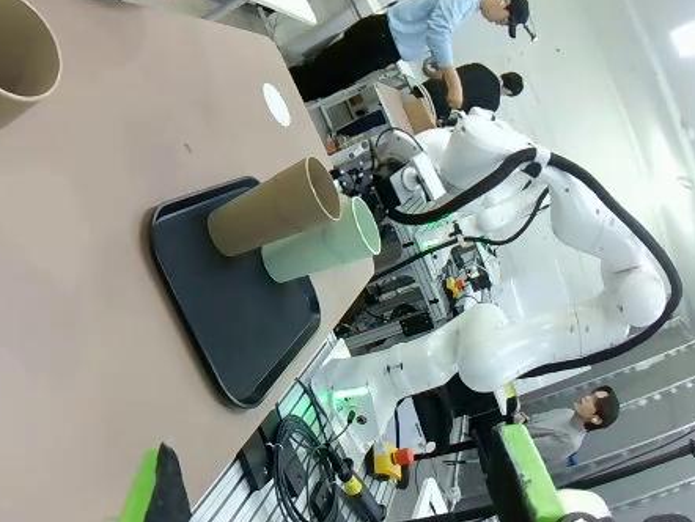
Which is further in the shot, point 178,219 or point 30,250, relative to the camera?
point 178,219

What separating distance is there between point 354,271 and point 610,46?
437.7 centimetres

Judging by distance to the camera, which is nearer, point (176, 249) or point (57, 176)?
point (57, 176)

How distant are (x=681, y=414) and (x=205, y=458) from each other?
433.3 cm

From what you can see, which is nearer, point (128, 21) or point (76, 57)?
point (76, 57)

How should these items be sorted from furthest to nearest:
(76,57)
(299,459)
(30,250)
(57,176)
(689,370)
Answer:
1. (689,370)
2. (299,459)
3. (76,57)
4. (57,176)
5. (30,250)

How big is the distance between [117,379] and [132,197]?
0.709 ft

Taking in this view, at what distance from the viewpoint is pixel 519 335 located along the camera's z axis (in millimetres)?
1042

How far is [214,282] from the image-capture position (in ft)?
2.26

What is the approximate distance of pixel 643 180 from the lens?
4.62 m

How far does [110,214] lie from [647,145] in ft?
16.32

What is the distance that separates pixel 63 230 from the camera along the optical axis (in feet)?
1.59

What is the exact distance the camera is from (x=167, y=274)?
0.59 meters

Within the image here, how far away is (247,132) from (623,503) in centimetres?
355.7

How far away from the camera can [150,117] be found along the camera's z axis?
2.233 ft

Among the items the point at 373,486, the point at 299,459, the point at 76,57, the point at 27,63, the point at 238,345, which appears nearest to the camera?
the point at 27,63

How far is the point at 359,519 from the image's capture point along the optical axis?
43.88 inches

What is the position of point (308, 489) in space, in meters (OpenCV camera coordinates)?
(-0.065, 0.416, 0.978)

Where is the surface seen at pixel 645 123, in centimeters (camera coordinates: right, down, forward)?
(257.9, -118.5, 436.0)

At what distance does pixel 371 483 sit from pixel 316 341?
51.5cm

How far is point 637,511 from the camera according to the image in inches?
122.50

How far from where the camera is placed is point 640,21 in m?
3.71

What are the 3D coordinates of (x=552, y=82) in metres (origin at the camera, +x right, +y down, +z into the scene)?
(1.802, -1.548, 4.590)
